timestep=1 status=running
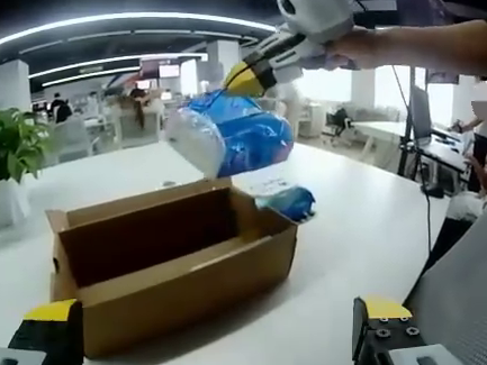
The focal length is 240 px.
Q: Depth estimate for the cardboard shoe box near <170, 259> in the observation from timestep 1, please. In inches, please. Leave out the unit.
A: 13.6
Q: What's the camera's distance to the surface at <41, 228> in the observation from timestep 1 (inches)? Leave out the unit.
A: 15.5
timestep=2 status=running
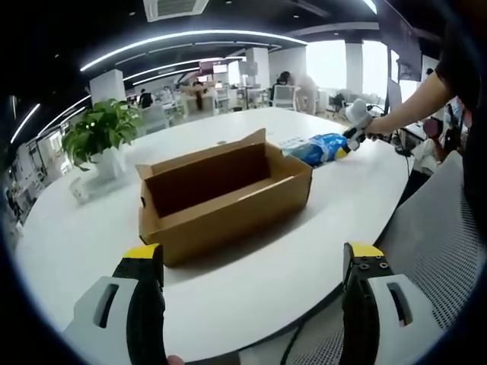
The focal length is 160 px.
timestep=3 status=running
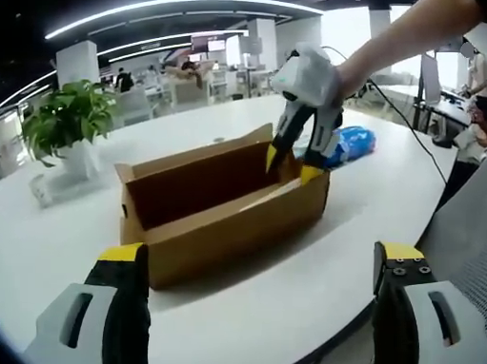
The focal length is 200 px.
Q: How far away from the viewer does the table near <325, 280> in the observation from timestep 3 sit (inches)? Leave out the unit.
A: 8.7
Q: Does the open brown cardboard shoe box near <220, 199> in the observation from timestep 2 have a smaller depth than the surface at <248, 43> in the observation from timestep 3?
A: yes
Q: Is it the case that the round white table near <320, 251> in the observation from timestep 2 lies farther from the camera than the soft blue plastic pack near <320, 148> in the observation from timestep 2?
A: no
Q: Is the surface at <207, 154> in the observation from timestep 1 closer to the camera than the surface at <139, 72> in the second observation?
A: yes
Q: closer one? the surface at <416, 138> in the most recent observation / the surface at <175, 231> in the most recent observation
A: surface at <175, 231> in the most recent observation
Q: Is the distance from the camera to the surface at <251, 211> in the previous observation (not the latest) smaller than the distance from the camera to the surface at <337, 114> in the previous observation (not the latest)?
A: yes
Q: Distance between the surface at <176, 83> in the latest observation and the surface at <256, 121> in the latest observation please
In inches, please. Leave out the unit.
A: 68.9
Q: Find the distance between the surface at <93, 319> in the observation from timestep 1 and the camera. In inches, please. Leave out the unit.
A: 6.2
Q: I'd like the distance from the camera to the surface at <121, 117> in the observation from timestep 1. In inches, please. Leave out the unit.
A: 81.2
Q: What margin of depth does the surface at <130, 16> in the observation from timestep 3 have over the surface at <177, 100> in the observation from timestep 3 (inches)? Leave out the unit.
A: 34.4
